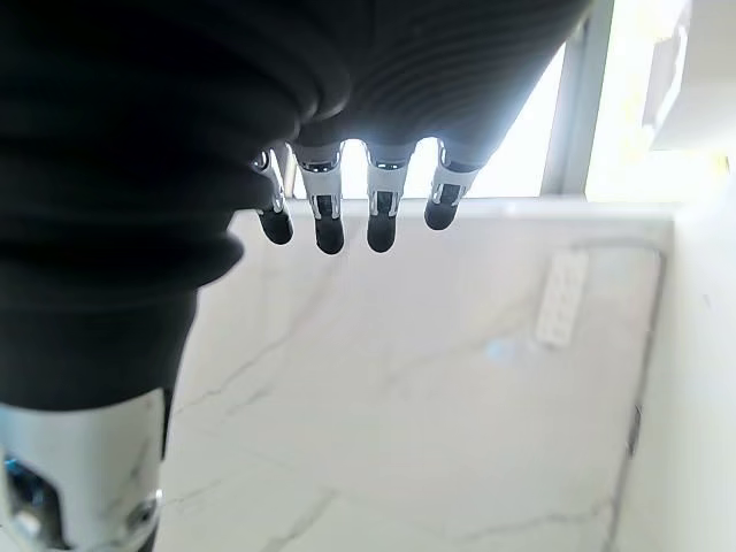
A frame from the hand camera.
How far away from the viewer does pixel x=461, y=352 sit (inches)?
Looks like 32.9 inches.
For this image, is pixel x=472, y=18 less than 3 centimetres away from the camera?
Nope.
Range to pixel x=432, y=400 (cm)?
It's about 85.9 centimetres away.
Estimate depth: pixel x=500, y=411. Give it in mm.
The depth is 798 millimetres.
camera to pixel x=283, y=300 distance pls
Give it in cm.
104.0 centimetres.
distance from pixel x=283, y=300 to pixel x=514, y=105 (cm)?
approx 98.9 centimetres
